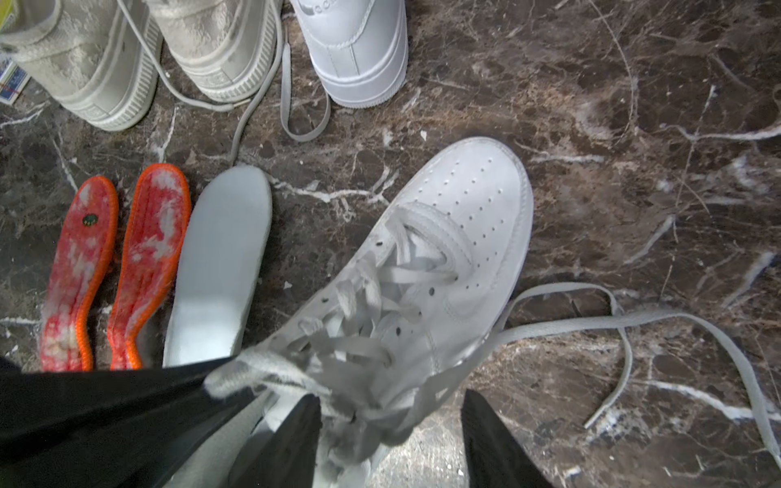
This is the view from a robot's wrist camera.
How far left or right, up or down, and forward or back must the fingertips move to reach the white shoe at (221, 34)? Use cm. A rough figure will do. -> Left: 13 cm, then up: 13 cm, then forward: 21 cm
